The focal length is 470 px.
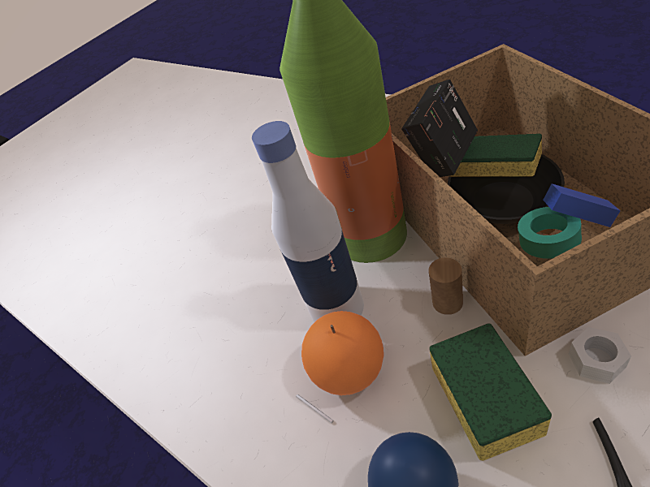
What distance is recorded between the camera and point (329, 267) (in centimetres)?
42.6

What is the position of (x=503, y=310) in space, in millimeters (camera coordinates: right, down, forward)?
(163, 61, 428)

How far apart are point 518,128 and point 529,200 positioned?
12.3 cm

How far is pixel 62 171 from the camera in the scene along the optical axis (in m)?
0.876

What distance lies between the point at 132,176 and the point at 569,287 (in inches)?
27.40

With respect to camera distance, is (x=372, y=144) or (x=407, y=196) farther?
(x=407, y=196)

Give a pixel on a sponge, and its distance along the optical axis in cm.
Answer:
(501, 156), 50.3 cm

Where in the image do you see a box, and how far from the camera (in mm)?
(440, 128), 485 mm

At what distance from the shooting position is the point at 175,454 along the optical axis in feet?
1.459

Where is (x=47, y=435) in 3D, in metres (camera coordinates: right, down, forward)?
(-0.904, 0.626, 1.529)

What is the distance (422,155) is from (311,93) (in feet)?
0.523

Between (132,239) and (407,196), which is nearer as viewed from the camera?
(407,196)

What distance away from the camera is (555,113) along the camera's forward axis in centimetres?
53.8

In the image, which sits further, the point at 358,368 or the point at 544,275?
the point at 358,368

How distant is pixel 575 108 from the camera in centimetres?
50.5

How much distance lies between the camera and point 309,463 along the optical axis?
0.410 m

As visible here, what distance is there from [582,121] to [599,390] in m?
0.282

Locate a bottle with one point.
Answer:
(306, 227)

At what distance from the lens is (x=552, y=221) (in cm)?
45.7

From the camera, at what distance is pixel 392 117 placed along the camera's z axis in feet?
1.878
